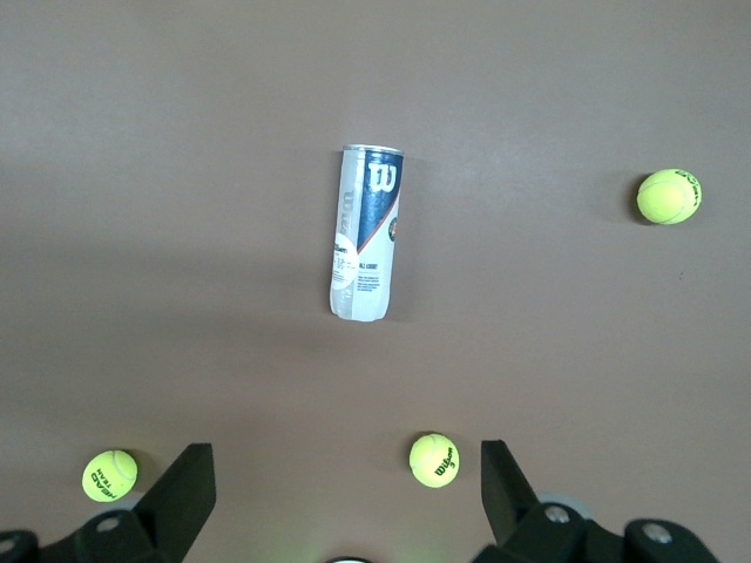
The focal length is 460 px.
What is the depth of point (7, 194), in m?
0.610
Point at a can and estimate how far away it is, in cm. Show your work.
Pixel: (366, 233)
Edge pixels: (356, 320), (374, 146)
Span in pixels = sqrt((374 - 356)^2 + (320 - 146)^2) = 175 px
True span ≈ 20.6 cm
Depth = focal length * true span / span in pixels = 460 * 20.6 / 175 = 54.1 cm
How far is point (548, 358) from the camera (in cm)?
62.7
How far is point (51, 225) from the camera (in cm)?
61.6
